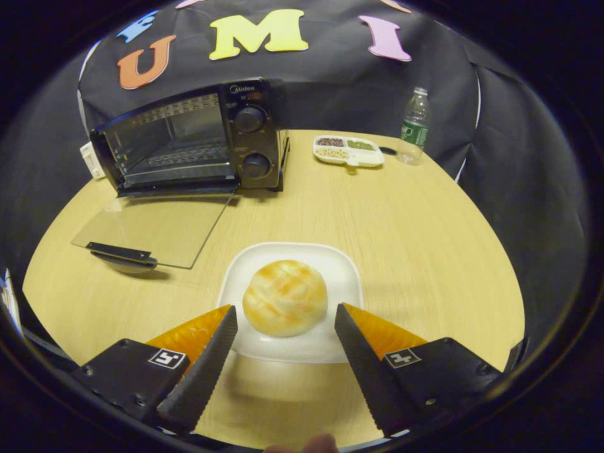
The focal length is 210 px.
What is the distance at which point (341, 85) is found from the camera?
52.1cm

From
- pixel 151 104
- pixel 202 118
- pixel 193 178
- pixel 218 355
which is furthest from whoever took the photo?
pixel 202 118

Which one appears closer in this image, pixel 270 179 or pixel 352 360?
pixel 352 360

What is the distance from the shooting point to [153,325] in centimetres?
15.1

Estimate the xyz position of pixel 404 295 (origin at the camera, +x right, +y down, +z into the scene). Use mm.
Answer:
(114, 84, 188)

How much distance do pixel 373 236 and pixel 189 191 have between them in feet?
0.948

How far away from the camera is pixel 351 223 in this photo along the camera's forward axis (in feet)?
0.876

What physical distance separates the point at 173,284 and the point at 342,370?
0.691 feet

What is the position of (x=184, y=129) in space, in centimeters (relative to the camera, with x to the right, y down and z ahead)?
(-31.8, -31.1, 42.6)

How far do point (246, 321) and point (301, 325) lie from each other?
0.057m

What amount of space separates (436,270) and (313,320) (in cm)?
17.1

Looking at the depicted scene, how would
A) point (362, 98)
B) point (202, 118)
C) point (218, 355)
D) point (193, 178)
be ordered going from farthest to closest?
point (362, 98), point (202, 118), point (193, 178), point (218, 355)

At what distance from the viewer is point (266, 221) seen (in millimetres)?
271

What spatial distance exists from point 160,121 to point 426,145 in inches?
36.76

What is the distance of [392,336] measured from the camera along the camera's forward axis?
0.303 ft

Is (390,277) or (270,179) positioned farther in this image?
(270,179)

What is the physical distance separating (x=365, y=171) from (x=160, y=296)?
1.336ft

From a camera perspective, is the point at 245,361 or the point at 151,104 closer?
the point at 245,361

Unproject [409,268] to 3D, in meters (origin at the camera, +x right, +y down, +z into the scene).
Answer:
(0.131, 0.056, 0.213)

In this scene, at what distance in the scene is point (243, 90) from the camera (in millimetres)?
180

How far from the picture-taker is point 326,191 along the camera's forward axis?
31.9cm

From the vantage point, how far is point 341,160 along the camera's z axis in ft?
1.225

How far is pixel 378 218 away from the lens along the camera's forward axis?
0.275 metres
